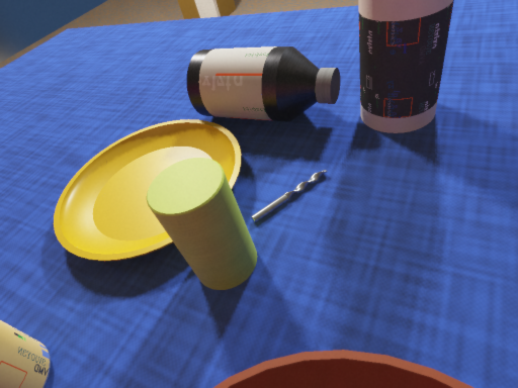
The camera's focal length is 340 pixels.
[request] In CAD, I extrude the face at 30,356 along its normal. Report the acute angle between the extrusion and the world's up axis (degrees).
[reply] ~90°.
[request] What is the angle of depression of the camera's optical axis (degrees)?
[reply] ~44°.
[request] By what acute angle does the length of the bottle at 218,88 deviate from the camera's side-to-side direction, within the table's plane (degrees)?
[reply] ~25°.
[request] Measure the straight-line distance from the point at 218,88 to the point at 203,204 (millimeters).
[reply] ~177 millimeters.
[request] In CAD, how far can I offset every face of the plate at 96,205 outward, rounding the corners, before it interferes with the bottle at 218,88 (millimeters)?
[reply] ~11 millimeters.
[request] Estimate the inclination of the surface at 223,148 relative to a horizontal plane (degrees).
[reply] ~30°.
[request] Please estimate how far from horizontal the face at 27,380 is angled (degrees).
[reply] ~90°.
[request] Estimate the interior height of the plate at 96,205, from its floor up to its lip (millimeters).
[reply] ~13 millimeters.
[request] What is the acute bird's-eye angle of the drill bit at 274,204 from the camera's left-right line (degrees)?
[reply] ~34°.
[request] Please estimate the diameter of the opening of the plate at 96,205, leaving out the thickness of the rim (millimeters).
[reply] ~155 millimeters.
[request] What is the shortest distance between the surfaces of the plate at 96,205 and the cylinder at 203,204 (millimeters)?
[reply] ~6 millimeters.
